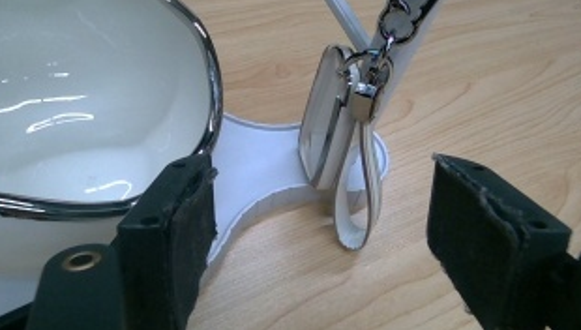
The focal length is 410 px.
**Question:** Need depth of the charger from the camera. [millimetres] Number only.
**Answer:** No charger in view

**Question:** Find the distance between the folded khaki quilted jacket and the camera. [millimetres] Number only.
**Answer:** Folded khaki quilted jacket not found

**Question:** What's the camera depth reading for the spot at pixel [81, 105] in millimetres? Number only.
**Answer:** 195

